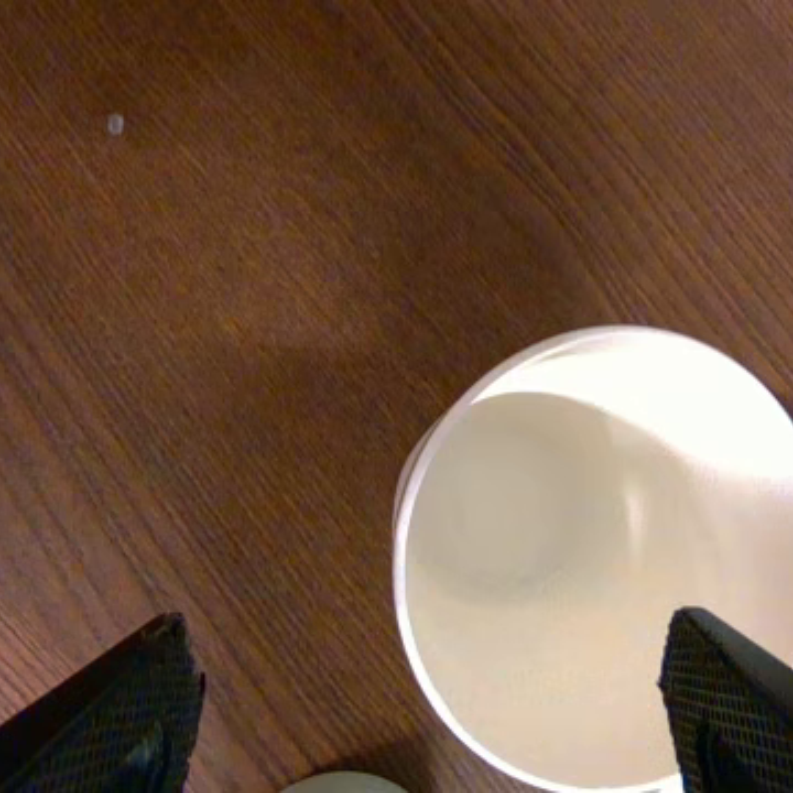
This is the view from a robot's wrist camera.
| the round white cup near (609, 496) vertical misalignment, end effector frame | 1.5 inches down |
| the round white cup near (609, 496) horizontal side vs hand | Right |
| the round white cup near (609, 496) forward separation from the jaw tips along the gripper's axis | 3.6 inches |
